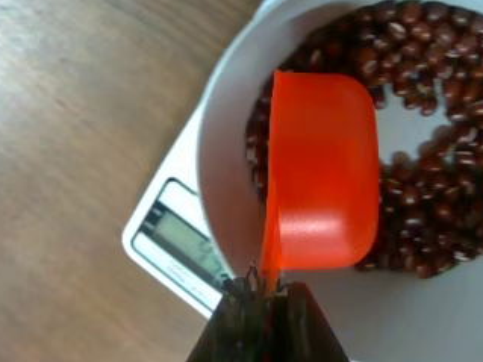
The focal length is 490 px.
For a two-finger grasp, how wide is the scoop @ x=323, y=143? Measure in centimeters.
2.7 cm

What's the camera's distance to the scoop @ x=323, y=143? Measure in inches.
4.8 in

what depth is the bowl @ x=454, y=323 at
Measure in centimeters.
15.5 cm

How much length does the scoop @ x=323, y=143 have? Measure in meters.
0.051 m

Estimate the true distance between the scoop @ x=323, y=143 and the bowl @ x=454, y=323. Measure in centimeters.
8.0 cm

